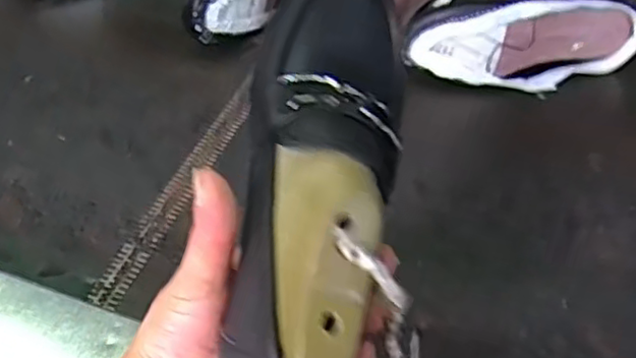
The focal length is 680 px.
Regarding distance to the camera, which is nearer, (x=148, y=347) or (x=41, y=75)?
(x=148, y=347)

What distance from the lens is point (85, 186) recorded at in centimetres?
59.7

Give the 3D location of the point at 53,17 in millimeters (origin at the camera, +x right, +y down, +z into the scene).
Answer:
(-319, -194, 803)

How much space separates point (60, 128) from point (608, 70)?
56.5cm

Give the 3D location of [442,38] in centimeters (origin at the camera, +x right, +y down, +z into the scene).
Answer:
(12.0, -13.7, 68.4)

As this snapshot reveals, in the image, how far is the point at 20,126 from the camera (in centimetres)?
65.1

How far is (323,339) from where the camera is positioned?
279 millimetres

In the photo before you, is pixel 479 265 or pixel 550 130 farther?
pixel 550 130

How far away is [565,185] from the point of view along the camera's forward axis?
622 millimetres

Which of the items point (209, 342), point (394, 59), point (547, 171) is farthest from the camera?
point (547, 171)

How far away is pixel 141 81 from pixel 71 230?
0.210 m

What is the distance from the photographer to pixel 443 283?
0.529 metres

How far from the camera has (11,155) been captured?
0.623 metres

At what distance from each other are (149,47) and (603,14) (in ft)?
1.558

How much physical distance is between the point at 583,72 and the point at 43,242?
0.566 m

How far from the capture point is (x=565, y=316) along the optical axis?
513mm

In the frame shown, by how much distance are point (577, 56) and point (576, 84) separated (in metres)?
0.029

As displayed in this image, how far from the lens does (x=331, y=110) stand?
32.4cm

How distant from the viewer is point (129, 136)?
645 millimetres

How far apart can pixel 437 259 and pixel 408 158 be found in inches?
4.47

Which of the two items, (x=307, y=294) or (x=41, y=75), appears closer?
(x=307, y=294)

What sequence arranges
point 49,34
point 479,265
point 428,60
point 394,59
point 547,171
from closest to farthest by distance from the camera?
1. point 394,59
2. point 479,265
3. point 547,171
4. point 428,60
5. point 49,34

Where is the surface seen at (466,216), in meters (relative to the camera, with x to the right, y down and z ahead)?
(0.124, 0.032, 0.583)
